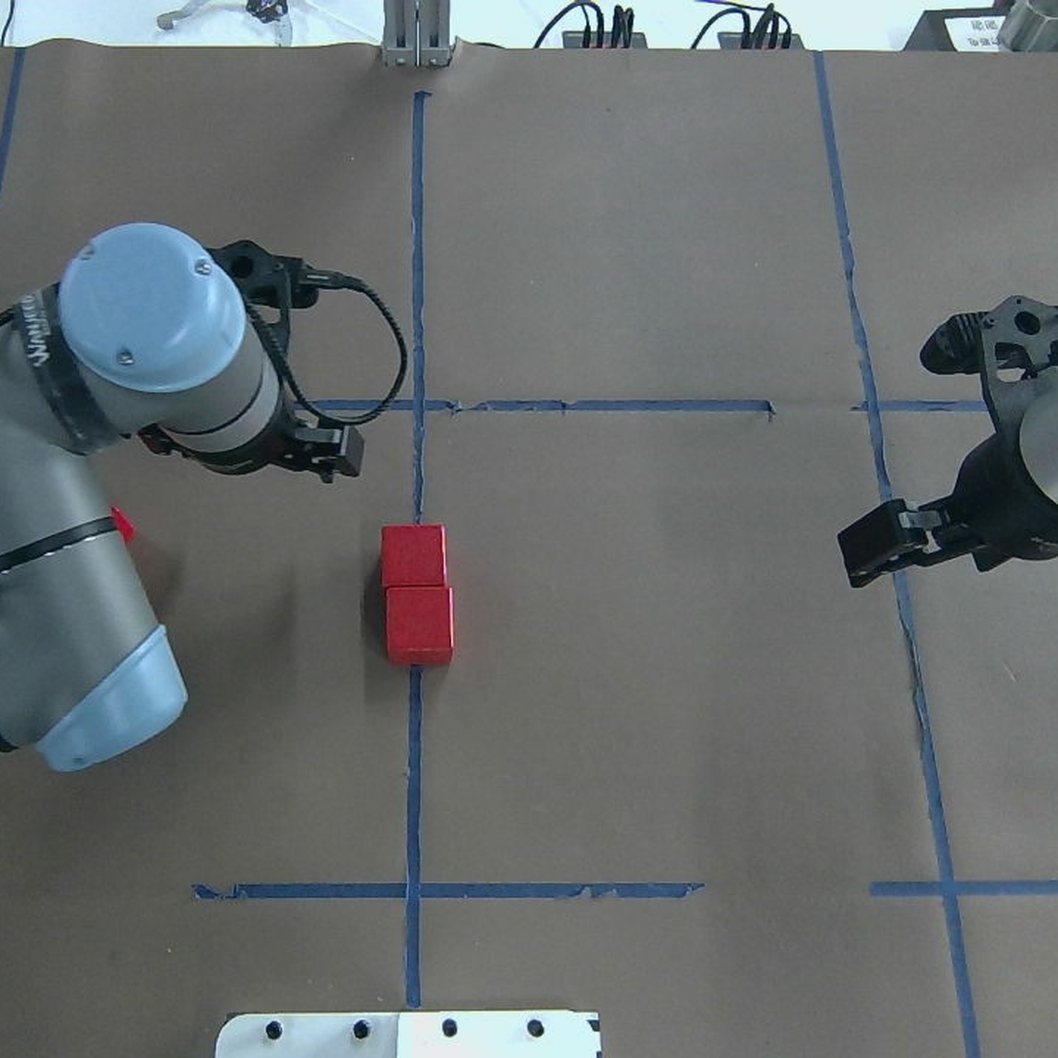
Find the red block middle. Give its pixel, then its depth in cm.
(412, 553), 79.5 cm
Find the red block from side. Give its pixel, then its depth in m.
(419, 619), 0.779 m
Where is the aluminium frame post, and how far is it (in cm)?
(416, 33), 99.3 cm
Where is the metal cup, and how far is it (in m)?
(1029, 25), 1.077 m
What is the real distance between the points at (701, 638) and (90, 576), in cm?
50.3
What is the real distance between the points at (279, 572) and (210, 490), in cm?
9.5
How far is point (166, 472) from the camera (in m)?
0.874
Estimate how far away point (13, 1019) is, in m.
0.723
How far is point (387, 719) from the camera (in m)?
0.801
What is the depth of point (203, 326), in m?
0.469
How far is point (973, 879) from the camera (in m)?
0.763
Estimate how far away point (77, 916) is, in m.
0.745
